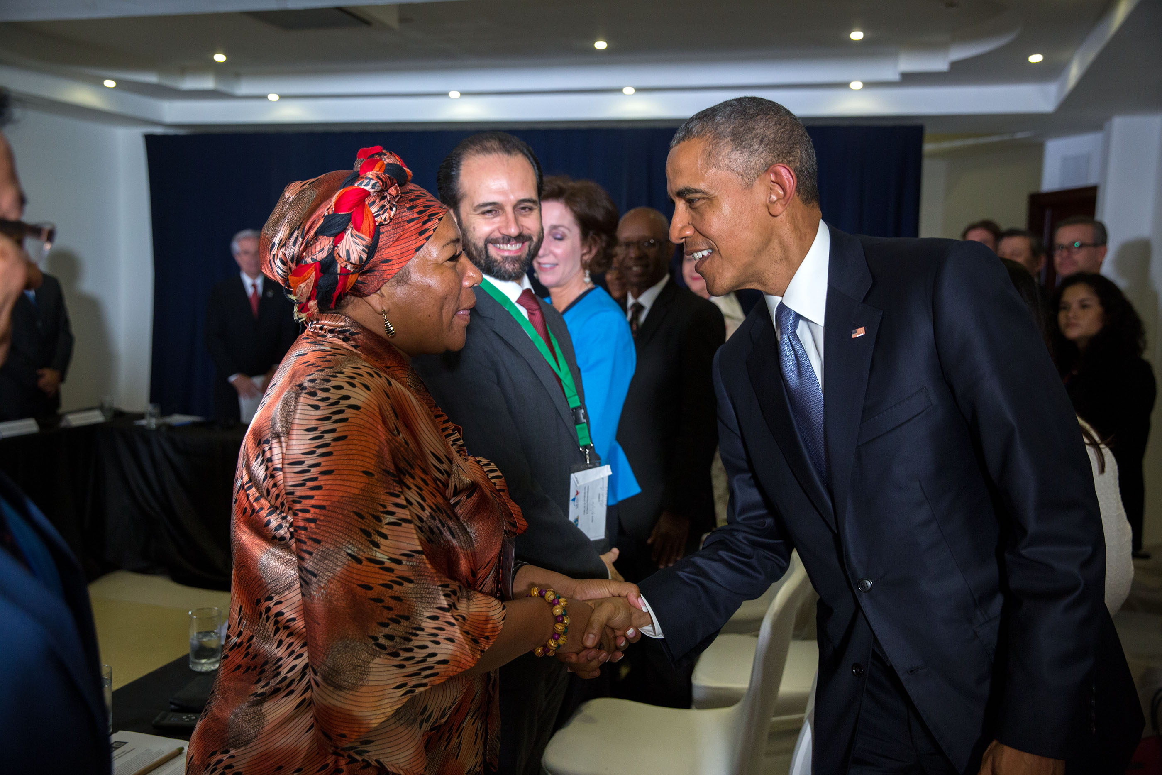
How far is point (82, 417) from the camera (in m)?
4.992
